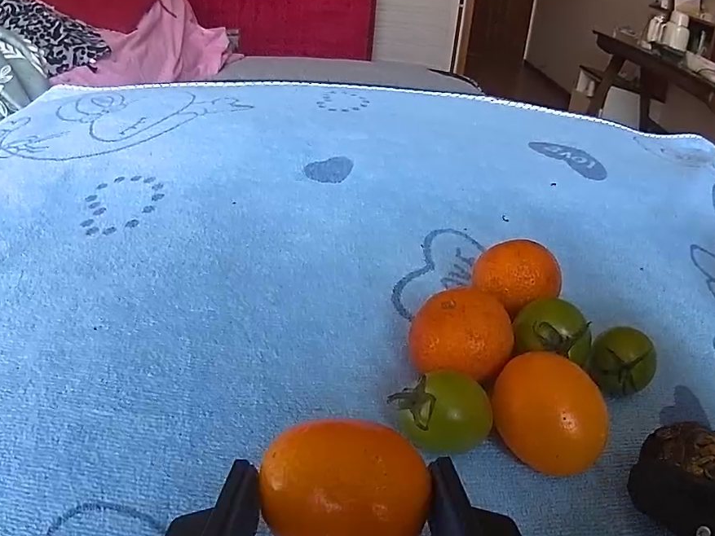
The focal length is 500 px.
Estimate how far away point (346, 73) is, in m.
1.805
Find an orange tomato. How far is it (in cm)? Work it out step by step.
Location: (345, 488)
Edges: (260, 495), (429, 495)
Apparent size = 429 - 260 = 169 px
True size ≈ 3.8 cm
Depth = focal length × true size / apparent size = 500 × 3.8 / 169 = 11.2 cm
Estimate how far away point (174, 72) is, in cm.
138.4
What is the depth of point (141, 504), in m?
0.141
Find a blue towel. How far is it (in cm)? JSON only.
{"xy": [141, 282], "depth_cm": 21.4}
